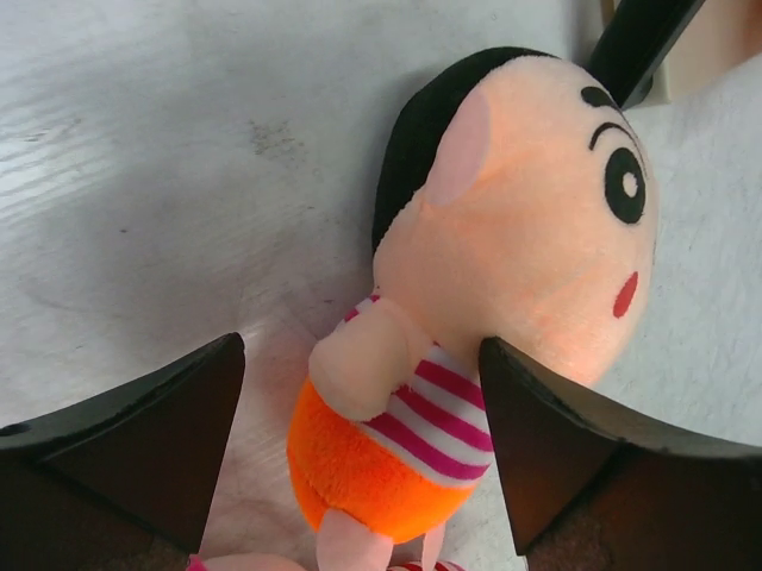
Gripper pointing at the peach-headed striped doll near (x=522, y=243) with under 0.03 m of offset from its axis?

nope

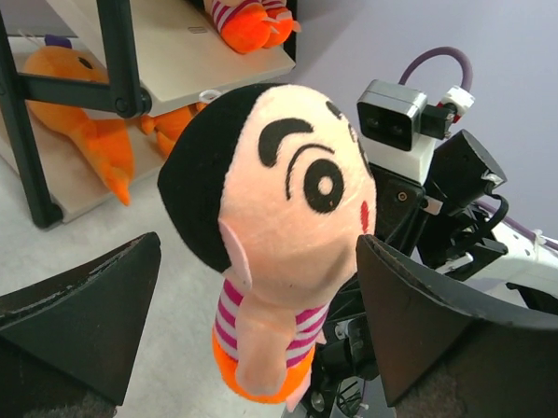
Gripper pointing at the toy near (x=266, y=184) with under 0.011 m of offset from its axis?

nope

